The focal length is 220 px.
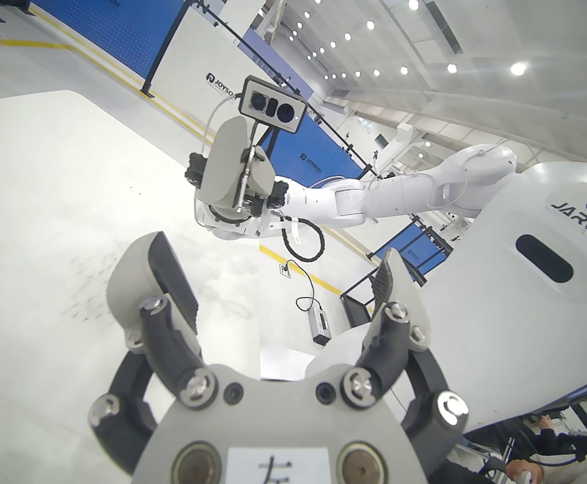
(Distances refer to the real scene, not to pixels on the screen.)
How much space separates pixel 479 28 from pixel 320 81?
12.411 feet

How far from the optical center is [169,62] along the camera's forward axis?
232.7 centimetres

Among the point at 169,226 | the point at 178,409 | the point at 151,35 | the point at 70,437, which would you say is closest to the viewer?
the point at 178,409

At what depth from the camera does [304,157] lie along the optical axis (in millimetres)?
3088

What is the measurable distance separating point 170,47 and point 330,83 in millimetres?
5119

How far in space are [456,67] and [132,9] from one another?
537.4 cm

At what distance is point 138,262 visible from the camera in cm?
8.9

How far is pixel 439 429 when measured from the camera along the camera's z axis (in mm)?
59

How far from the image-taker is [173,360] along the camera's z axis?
6.8 centimetres

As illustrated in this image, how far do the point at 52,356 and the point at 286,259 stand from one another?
1.989 meters

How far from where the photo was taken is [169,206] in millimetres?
464

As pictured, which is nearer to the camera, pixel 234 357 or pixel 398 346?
pixel 398 346

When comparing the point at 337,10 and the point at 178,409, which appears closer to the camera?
the point at 178,409

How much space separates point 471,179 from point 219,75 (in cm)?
296.0

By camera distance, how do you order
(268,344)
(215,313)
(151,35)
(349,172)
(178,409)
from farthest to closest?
1. (349,172)
2. (151,35)
3. (268,344)
4. (215,313)
5. (178,409)

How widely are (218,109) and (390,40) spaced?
440.4 centimetres

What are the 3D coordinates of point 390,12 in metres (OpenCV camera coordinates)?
(1.969, -4.337, 3.798)

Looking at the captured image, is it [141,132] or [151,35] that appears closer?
[141,132]

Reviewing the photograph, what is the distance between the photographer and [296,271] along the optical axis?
213.2cm

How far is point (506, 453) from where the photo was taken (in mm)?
1348

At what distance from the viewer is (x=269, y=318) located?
4.816 ft

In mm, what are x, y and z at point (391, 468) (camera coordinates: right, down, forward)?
(24, 52, 46)

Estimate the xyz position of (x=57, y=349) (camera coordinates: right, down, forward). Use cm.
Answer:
(-22.8, 10.7, 20.1)
